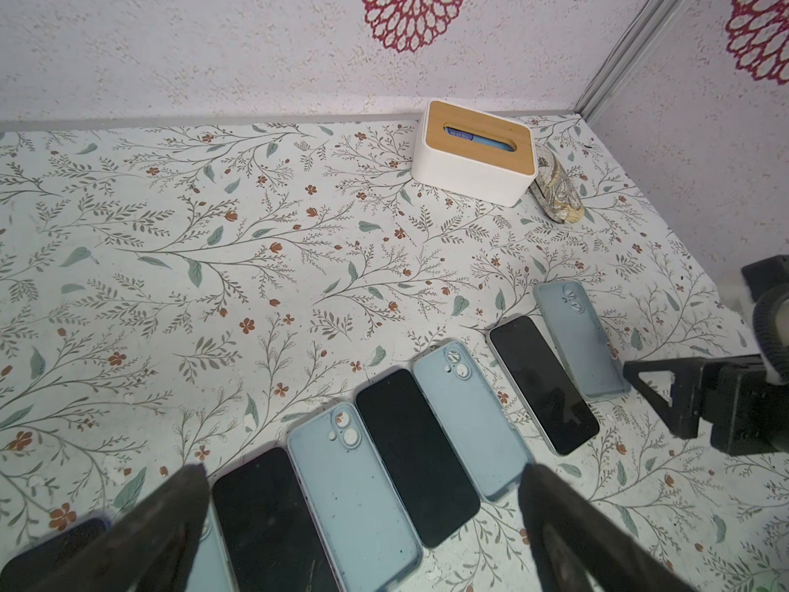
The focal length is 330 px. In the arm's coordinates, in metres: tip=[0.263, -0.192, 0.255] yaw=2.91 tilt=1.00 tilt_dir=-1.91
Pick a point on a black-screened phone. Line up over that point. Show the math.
Black-screened phone: pixel (271, 541)
Where the gripper would land: (317, 494)
Offset right in the image ~ -0.036 m
Offset up in the image ~ -0.032 m
Image right, in the arm's axes = (cos(yaw), sin(yaw)) = (cos(2.91), sin(2.91)) = (-0.973, 0.230)
Image up, in the arm's axes = (-sin(yaw), cos(yaw)) = (-0.230, -0.973)
Move = offset right * image right + offset up * image up = -0.036 * (-0.973, 0.230) + (-0.032) * (-0.230, -0.973) = (0.042, 0.023) m
Target = tip + move = (0.263, -0.192) + (0.042, 0.023) = (0.305, -0.169) m
Length of the move = sqrt(0.042**2 + 0.023**2) = 0.048 m
Lined up already (within 0.02 m)? 0.048 >= 0.02, so no
